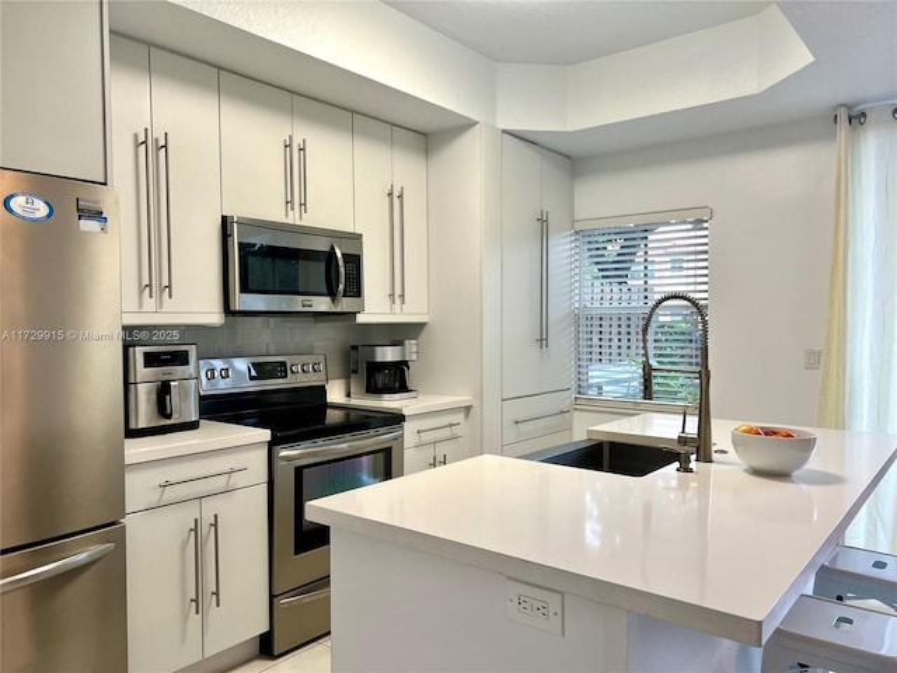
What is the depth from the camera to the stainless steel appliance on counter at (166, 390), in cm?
233.2
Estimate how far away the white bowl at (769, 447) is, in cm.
170.7
